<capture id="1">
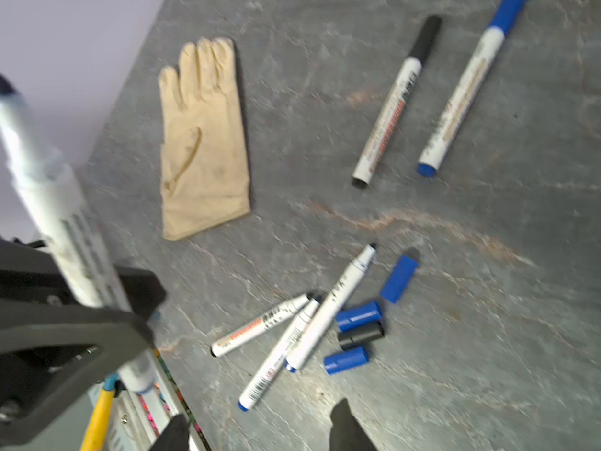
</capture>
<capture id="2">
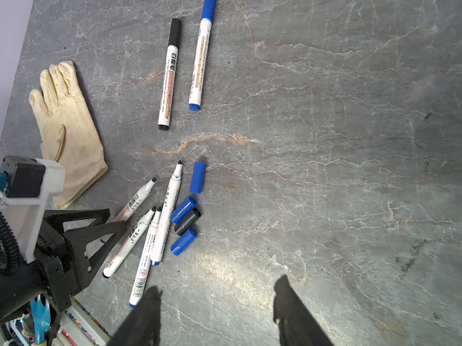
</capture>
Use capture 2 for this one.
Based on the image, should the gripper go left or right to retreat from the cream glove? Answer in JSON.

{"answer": "right"}

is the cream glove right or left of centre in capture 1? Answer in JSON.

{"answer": "left"}

